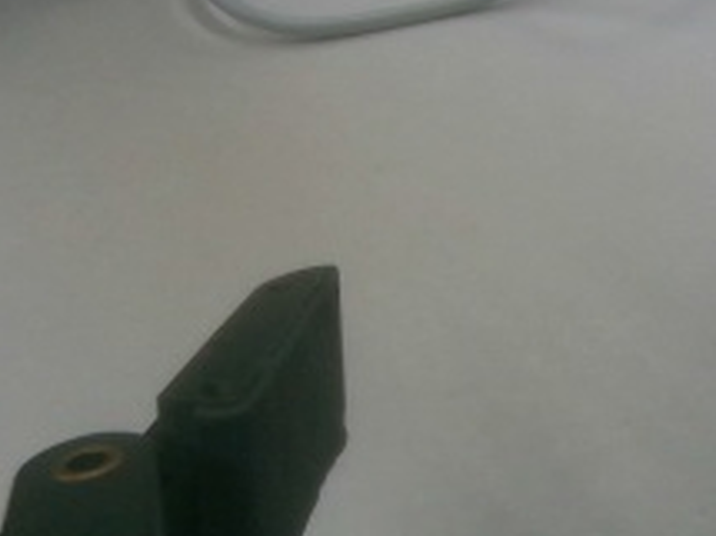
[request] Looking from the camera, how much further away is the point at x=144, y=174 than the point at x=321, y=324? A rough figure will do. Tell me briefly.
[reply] That's about 17 centimetres.
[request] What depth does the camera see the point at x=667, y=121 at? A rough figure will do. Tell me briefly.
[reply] The depth is 24 centimetres.
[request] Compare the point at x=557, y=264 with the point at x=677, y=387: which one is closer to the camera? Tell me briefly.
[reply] The point at x=677, y=387.
